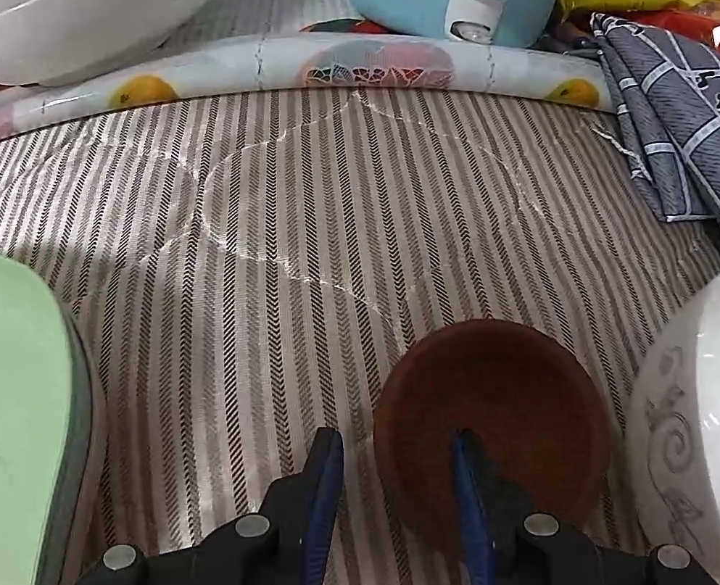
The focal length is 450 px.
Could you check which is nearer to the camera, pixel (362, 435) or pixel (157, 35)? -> pixel (362, 435)
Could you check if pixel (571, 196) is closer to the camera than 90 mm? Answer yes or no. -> No
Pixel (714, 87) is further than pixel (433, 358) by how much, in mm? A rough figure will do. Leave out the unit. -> 76
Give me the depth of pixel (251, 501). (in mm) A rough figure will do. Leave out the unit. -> 125
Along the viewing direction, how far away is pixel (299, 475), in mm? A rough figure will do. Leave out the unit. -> 95
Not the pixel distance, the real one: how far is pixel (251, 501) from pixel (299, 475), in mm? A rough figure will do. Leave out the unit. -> 43
